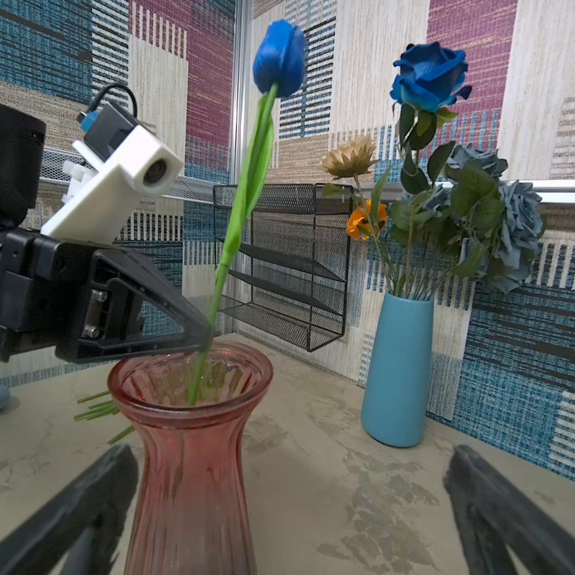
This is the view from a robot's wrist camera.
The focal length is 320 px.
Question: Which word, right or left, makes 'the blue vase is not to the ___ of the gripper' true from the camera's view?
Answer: left

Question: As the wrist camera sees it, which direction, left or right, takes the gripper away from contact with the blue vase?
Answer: left

